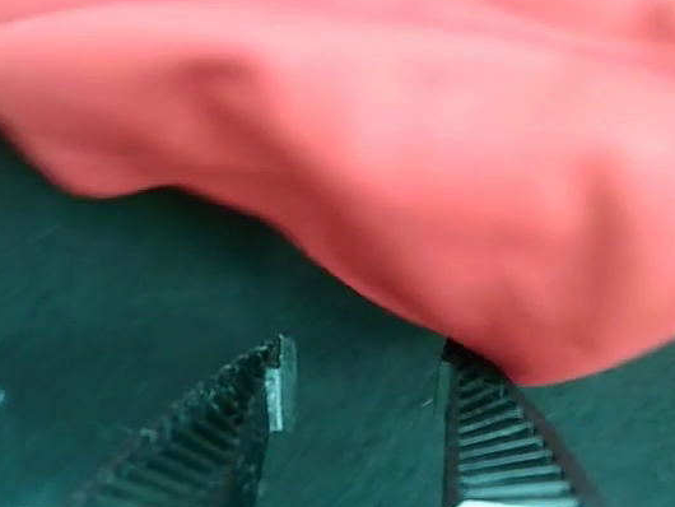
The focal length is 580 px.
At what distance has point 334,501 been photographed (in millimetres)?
165

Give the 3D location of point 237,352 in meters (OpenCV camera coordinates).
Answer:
(-0.027, 0.026, 0.153)

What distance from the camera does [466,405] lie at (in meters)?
0.105

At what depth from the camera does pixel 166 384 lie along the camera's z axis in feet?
0.510

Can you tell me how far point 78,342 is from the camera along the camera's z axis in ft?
0.498

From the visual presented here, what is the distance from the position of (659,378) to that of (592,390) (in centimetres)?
1.7

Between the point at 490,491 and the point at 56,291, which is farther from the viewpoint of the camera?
the point at 56,291

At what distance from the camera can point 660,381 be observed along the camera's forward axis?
0.513 feet

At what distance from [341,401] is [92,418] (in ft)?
0.227

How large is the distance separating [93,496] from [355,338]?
0.266 feet

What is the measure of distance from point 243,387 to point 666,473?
0.413ft

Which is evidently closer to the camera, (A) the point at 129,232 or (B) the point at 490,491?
(B) the point at 490,491

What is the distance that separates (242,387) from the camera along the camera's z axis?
0.111 m

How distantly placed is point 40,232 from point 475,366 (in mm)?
110

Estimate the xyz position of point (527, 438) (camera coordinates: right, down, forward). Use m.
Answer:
(0.031, 0.031, 0.098)

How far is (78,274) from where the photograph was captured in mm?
147

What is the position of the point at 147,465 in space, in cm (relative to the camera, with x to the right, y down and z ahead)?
(-3.0, 3.3, 8.9)

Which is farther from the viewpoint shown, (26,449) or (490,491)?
(26,449)

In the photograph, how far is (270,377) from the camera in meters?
0.117

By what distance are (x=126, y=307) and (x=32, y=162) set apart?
1.67 inches

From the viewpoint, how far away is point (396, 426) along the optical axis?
0.159 metres
